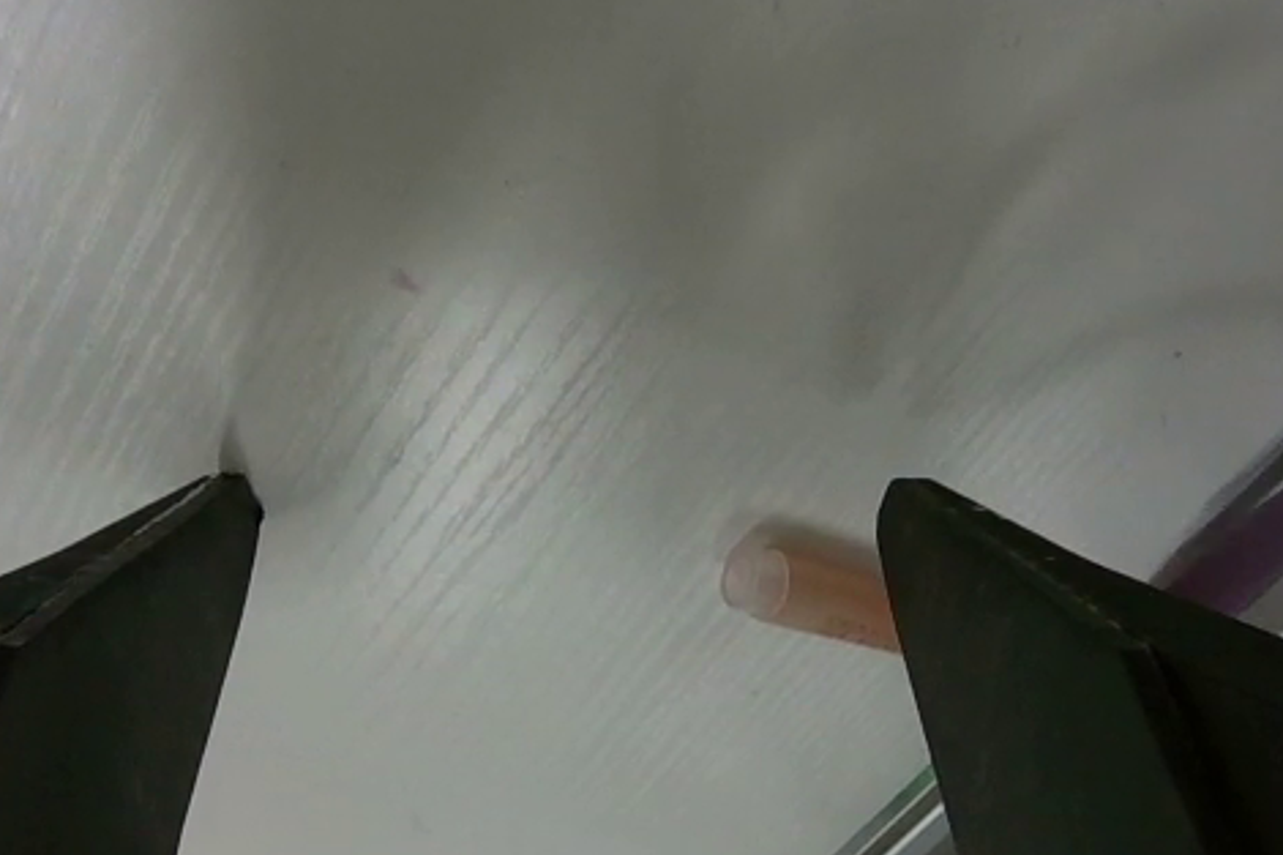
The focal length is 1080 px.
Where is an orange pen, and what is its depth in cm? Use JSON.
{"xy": [814, 580], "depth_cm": 16.9}
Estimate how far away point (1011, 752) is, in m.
0.104
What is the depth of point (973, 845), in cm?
11.5
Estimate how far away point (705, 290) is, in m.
0.143
